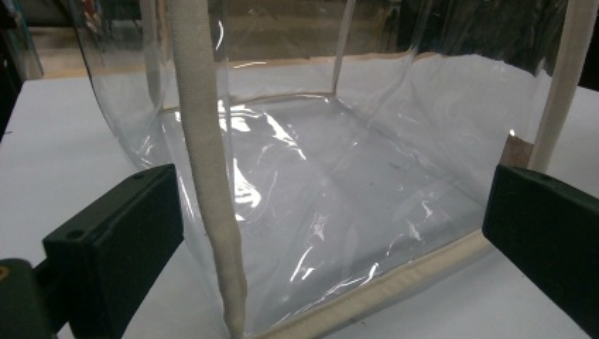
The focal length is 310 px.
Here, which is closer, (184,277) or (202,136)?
(202,136)

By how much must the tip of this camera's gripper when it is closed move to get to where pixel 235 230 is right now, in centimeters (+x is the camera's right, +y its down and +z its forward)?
(-3.1, 1.9, -0.9)

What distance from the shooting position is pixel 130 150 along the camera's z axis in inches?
9.12

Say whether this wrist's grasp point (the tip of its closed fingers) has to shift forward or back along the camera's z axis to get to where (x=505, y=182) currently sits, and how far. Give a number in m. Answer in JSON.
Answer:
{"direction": "back", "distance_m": 0.022}

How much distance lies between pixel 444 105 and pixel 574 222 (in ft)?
1.093

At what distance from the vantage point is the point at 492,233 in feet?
0.307

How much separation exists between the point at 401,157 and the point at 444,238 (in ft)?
0.310

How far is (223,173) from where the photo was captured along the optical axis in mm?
95

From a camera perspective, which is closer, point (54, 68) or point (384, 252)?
point (384, 252)

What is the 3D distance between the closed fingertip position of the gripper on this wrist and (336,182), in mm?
124

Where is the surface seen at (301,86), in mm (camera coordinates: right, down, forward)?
(2, -108, 398)

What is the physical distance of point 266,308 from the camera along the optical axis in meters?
0.150

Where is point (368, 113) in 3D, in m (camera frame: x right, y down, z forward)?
(0.079, -0.065, 0.353)

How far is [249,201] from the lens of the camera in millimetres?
208

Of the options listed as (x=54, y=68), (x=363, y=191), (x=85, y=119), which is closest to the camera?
(x=363, y=191)

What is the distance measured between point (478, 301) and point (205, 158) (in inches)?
6.37

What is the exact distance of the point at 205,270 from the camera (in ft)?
0.542

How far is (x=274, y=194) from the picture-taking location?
0.216 meters

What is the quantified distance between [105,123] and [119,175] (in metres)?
0.084

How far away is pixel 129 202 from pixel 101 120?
25.0 cm

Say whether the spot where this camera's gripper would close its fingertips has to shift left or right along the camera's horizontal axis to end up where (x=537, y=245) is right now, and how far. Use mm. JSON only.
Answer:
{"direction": "right", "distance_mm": 52}

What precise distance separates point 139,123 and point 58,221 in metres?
0.109

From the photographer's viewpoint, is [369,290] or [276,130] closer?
[369,290]

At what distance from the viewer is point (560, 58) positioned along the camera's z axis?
171 mm

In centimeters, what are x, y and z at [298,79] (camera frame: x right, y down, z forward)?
(-0.1, -12.3, 41.8)

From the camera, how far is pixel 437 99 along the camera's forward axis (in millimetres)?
384

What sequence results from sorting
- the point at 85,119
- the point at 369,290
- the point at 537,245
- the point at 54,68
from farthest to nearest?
1. the point at 54,68
2. the point at 85,119
3. the point at 369,290
4. the point at 537,245
